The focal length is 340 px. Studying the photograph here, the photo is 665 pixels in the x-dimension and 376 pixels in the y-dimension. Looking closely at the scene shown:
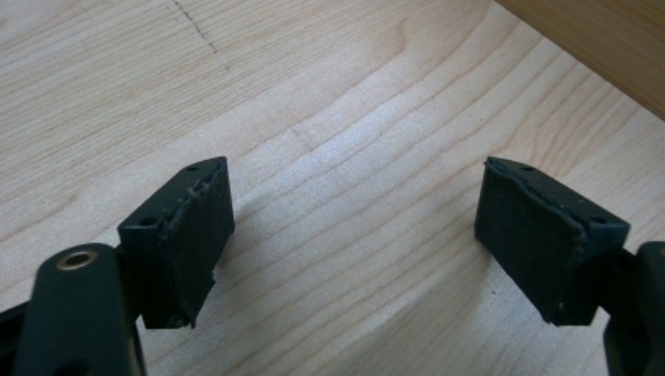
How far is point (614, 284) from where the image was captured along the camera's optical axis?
0.199 ft

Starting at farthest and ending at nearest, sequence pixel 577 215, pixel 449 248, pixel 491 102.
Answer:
pixel 491 102
pixel 449 248
pixel 577 215

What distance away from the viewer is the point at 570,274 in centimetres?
6.3

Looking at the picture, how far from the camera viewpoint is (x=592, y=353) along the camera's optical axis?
0.09 metres

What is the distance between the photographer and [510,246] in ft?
0.26

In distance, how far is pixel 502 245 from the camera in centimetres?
8.2

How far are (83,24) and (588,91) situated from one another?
0.20 metres

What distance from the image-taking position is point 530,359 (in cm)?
8.9

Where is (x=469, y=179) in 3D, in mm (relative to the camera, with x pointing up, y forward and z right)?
(3, 110, 45)

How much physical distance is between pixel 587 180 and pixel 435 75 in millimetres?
63

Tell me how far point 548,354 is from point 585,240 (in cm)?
4.7

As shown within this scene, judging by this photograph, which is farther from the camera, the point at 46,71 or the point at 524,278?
the point at 46,71

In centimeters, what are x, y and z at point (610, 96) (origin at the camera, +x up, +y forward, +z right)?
(3.4, 12.5, 10.3)

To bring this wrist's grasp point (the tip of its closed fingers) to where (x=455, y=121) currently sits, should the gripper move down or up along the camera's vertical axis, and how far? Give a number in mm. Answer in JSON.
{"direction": "up", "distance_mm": 19}

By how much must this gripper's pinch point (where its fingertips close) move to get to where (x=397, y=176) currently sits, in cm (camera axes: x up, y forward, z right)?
(-0.1, 0.3, 1.6)

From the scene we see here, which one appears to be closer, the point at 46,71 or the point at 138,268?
the point at 138,268

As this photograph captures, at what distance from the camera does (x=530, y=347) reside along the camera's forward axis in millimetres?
90

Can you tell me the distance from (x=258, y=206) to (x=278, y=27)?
0.256 ft

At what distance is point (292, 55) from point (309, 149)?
4.3cm

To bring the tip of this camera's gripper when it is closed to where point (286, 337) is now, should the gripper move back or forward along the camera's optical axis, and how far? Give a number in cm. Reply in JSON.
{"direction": "back", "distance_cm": 1.7}

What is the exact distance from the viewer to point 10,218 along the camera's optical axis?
0.10m

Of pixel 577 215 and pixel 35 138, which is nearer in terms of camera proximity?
pixel 577 215

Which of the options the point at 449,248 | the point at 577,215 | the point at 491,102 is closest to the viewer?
the point at 577,215

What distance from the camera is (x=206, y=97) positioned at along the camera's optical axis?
12.3 cm

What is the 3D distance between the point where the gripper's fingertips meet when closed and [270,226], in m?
0.03

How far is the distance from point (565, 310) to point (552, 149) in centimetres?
6.9

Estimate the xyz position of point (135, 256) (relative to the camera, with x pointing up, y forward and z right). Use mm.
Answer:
(-13, 63, -37)
